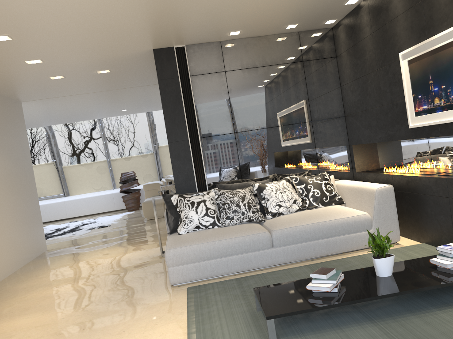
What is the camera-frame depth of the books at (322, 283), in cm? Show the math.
Edges: (307, 289), (343, 277)
Real size parallel to the image plane ≈ 29.2 cm
Size in the image = √((343 − 307)² + (289 − 277)²) = 38 px
Focal length ≈ 390 px
Depth = focal length × real size ÷ size in the image = 390 × 29.2 ÷ 38 = 299.7 cm
